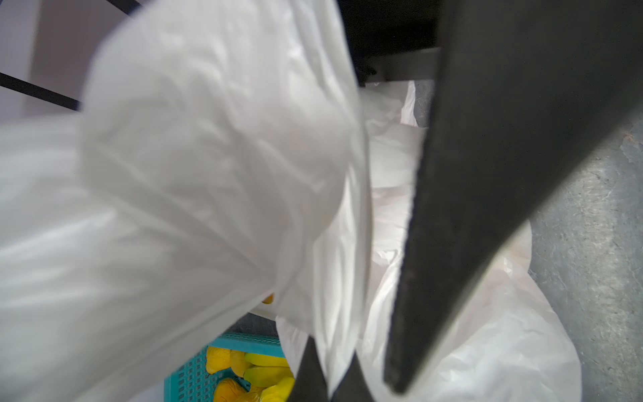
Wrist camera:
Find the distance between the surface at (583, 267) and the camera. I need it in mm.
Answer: 249 mm
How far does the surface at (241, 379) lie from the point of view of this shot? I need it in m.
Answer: 0.429 m
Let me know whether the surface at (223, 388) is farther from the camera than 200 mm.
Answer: Yes
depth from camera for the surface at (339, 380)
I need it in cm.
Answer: 6.0 cm
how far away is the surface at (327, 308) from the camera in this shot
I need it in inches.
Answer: 2.5 in
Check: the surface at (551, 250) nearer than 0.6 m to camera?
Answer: Yes
